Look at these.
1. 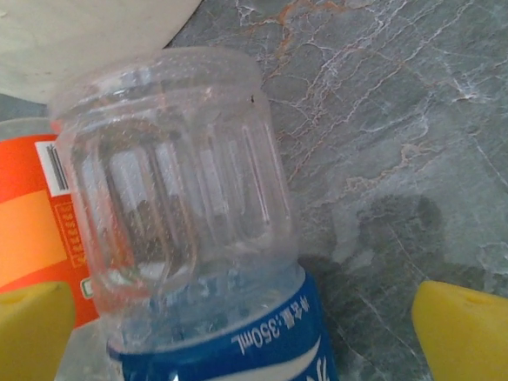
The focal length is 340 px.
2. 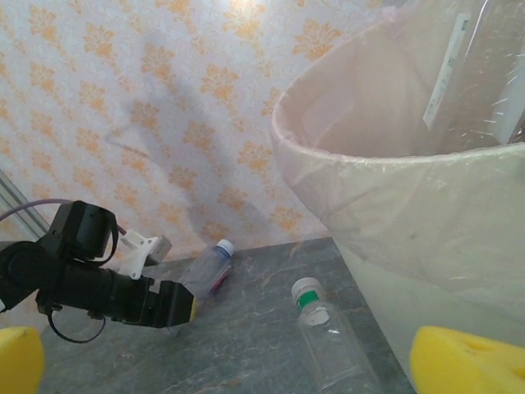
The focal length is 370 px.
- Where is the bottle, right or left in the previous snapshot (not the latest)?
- left
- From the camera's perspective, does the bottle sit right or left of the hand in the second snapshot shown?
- right
